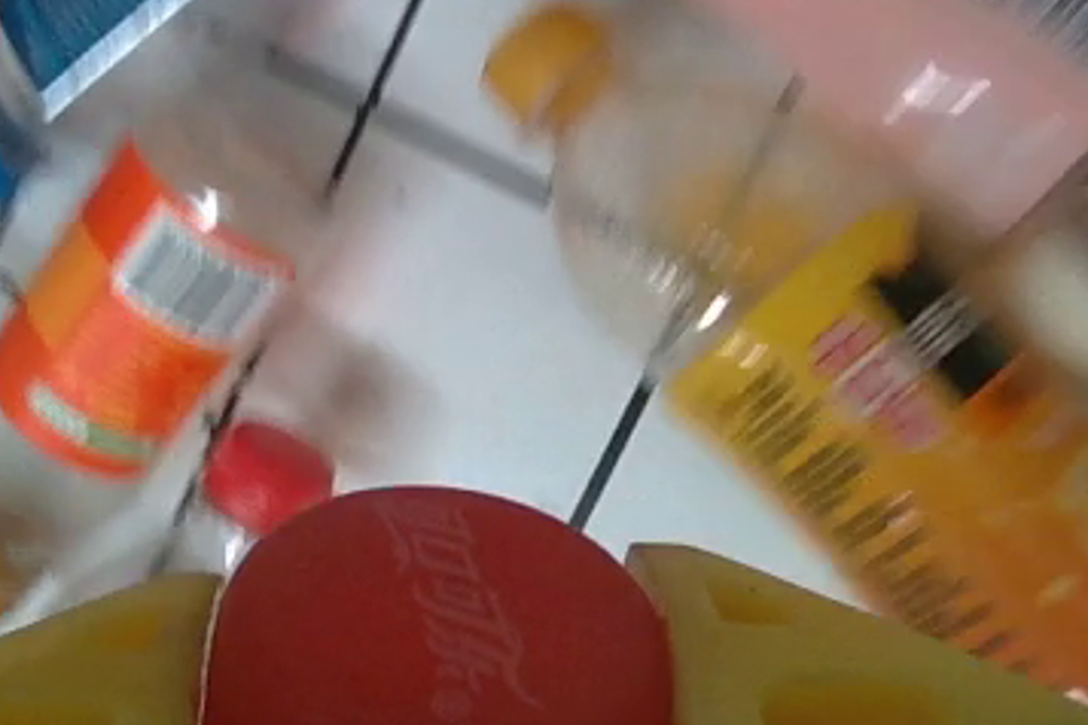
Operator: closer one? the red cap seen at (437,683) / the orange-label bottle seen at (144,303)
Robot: The red cap sits closer.
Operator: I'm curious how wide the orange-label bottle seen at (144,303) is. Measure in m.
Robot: Probably around 0.050 metres.
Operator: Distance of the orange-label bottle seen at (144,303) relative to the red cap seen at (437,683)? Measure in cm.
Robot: It's about 22.0 centimetres.
